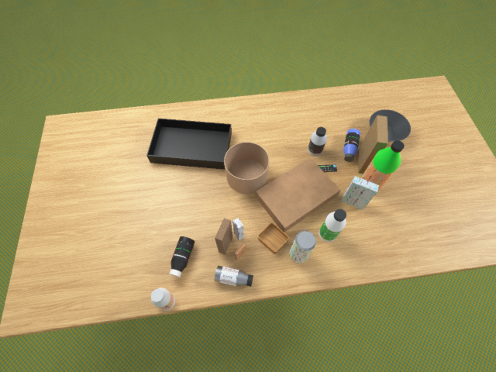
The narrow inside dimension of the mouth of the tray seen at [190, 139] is 15.2 centimeters.
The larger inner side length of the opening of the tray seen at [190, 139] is 25.2 centimeters.
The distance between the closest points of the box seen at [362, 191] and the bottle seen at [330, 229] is 9.7 centimeters.
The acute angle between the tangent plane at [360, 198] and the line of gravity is 0 deg.
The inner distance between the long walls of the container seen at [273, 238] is 6.0 centimeters.
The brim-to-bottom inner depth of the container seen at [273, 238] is 1.9 centimeters.
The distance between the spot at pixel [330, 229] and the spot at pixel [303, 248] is 11.3 centimeters.
